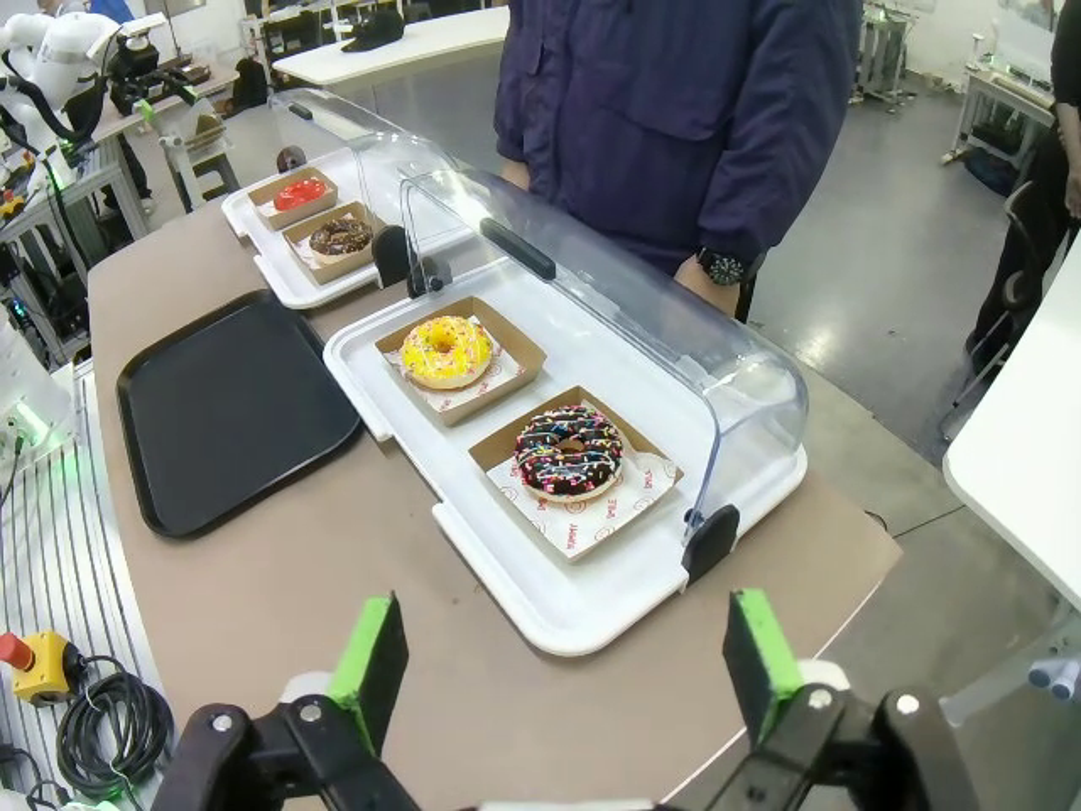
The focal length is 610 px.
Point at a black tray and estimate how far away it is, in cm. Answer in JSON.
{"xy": [233, 409], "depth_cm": 62.9}
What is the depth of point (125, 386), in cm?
66.2
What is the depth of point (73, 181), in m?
1.534
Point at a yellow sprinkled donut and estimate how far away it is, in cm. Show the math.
Position in the image: (445, 350)
Opposite edges: (401, 353), (490, 353)
Span in pixels = 490 - 401 = 89 px
True span ≈ 9.5 cm
Depth = focal length · true span / span in pixels = 610 · 9.5 / 89 = 65.1 cm
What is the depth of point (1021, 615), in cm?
123.6
